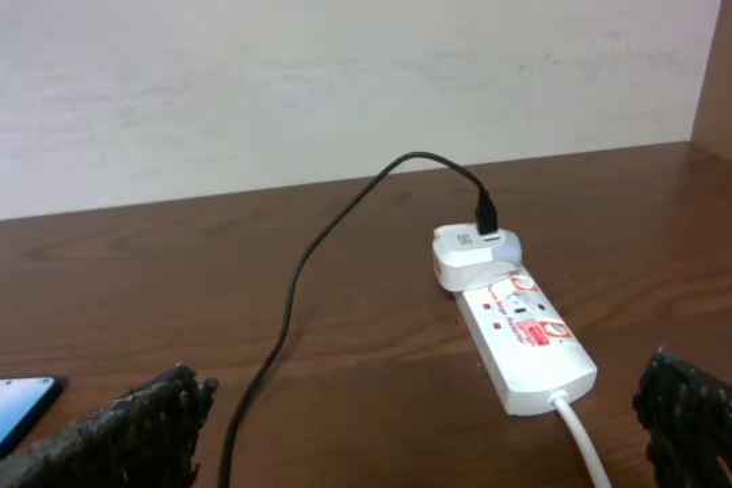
(1) What distance lies between the phone at (15,399) and the tips of the gripper (millimeters)? Digits only.
Solution: 351
